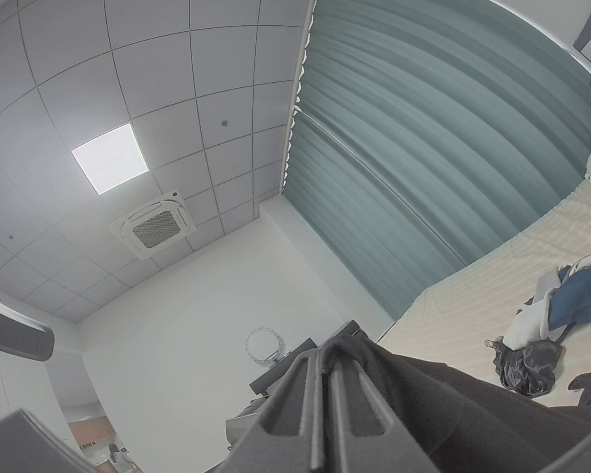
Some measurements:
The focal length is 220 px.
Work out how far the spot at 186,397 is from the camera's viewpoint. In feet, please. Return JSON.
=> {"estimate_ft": 8.2}
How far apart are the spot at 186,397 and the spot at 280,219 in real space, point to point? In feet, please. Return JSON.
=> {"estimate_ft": 10.2}
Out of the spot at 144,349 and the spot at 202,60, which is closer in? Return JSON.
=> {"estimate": "spot at 202,60"}
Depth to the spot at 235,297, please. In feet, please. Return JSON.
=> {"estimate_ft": 10.8}
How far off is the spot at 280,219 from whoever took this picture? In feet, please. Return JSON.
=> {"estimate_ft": 12.1}
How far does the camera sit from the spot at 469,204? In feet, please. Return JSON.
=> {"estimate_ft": 4.6}
